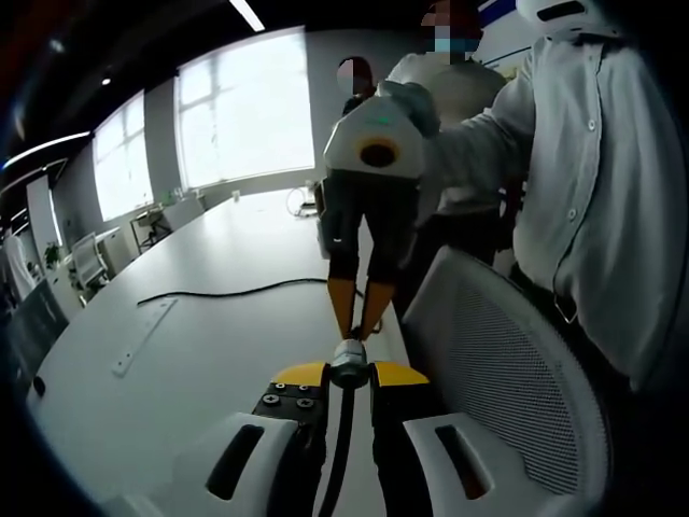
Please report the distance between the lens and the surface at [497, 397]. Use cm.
Roughly 18.1 centimetres.
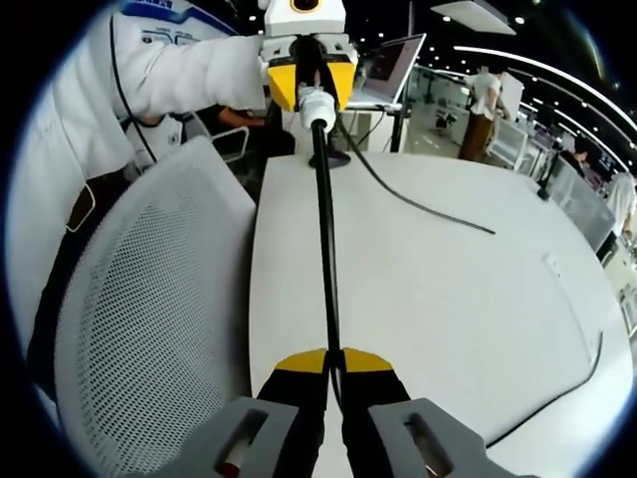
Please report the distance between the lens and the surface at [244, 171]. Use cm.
Roughly 161.2 centimetres.
